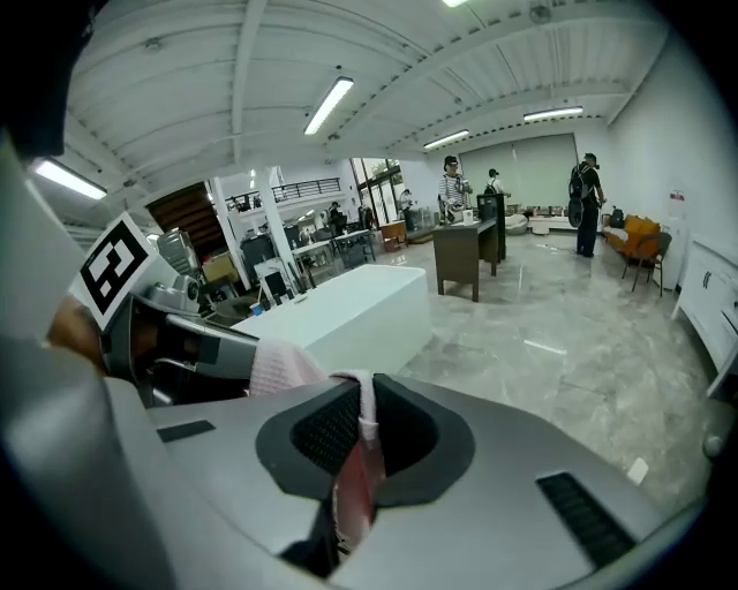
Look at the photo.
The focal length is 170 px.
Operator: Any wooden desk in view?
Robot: Yes.
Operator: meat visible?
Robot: No.
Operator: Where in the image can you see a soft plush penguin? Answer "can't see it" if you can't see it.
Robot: can't see it
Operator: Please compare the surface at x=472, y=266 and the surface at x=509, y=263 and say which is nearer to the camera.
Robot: The surface at x=472, y=266.
